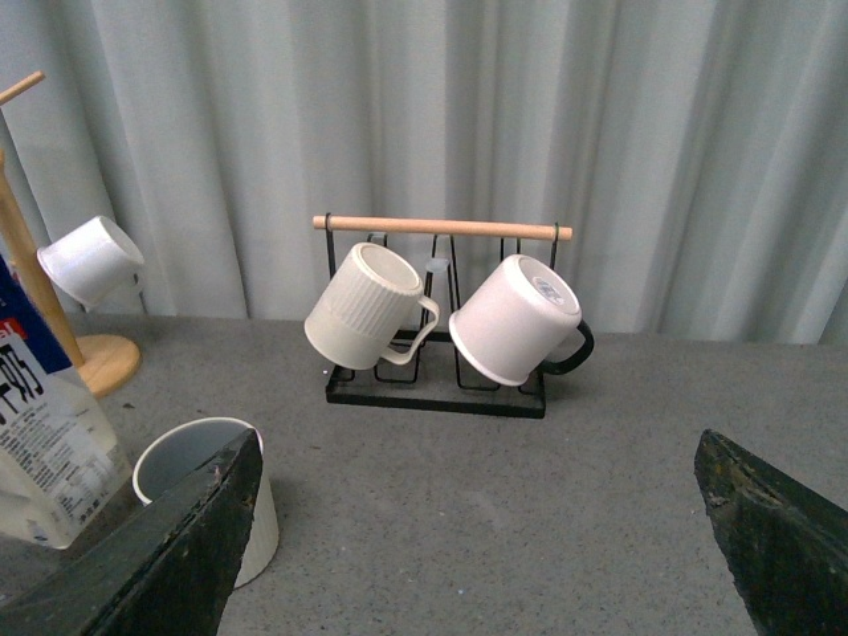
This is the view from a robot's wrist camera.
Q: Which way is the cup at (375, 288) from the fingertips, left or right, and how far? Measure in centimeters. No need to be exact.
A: 5 cm left
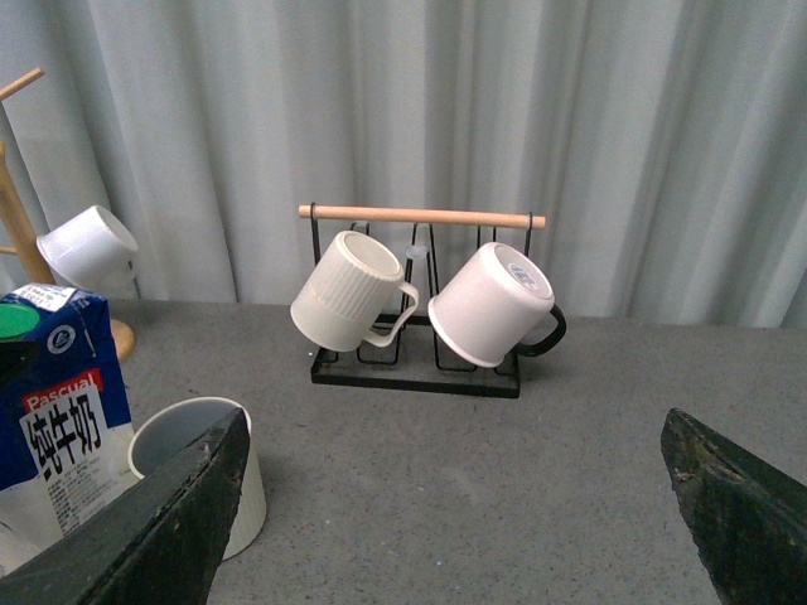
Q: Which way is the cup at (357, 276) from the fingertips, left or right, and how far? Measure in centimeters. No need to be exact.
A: 5 cm left
